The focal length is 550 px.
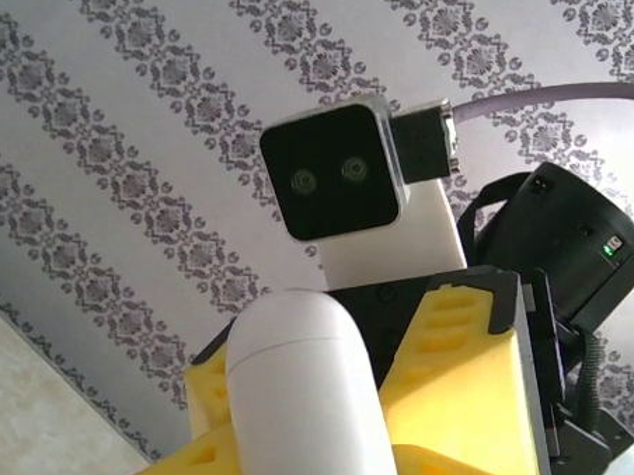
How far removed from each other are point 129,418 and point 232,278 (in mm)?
239

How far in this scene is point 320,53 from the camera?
2.161 ft

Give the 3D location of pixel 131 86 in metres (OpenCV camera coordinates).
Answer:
(-0.224, -0.182, 0.676)

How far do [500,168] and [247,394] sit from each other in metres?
0.642

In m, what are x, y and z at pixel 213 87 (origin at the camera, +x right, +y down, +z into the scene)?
(-0.123, -0.178, 0.670)

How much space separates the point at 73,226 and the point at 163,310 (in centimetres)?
15.5

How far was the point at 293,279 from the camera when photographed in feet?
2.267

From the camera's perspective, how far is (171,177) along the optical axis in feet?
2.251

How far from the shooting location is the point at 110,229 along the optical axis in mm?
698

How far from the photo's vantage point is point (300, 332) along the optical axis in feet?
0.253

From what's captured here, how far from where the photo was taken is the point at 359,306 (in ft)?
0.614

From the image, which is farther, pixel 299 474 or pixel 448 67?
pixel 448 67

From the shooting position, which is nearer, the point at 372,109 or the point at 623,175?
the point at 372,109

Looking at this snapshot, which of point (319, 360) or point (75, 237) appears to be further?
point (75, 237)

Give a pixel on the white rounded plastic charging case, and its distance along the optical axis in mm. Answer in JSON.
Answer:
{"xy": [305, 447], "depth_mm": 68}

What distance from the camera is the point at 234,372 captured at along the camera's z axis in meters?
0.078

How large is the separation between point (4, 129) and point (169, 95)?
0.699 ft

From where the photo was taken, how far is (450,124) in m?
0.185
